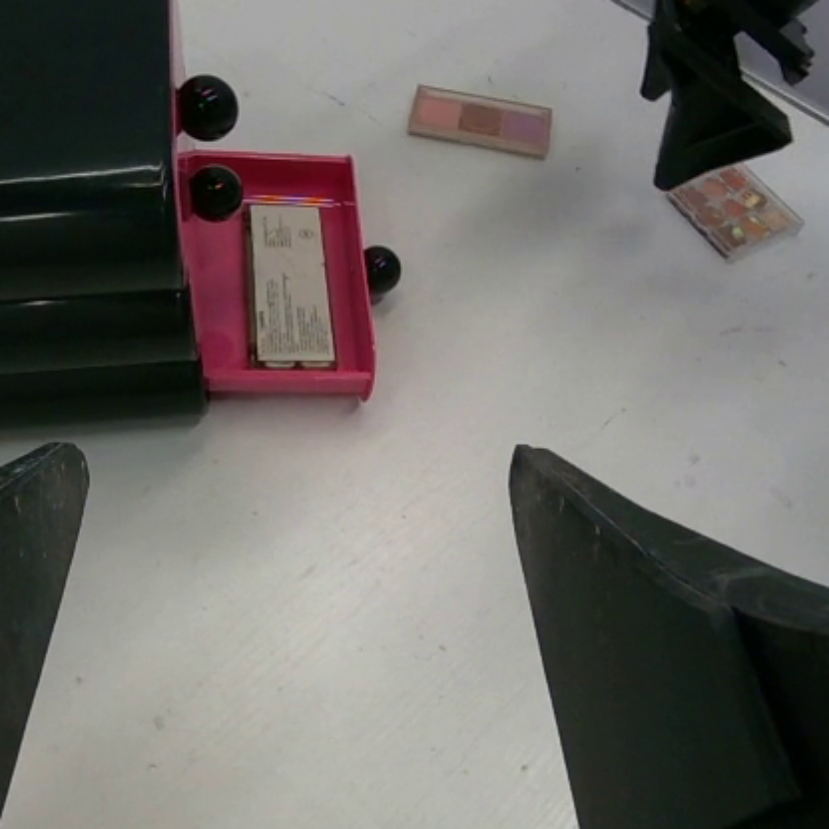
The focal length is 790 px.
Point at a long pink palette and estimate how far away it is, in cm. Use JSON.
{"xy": [481, 120], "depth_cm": 58.7}
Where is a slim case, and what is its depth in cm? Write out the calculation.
Position in the image: (293, 285)
Endpoints: (251, 286), (325, 283)
Size in pixels = sqrt((325 - 251)^2 + (286 - 283)^2) = 74 px
Real size: about 4.5 cm
Distance = focal length * real size / size in pixels = 790 * 4.5 / 74 = 48.0 cm
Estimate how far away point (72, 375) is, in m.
0.398
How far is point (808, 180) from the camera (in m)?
0.577
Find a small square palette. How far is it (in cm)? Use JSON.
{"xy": [736, 210], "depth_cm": 55.2}
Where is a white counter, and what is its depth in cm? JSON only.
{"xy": [357, 588], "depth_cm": 41.0}
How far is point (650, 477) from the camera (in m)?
0.449
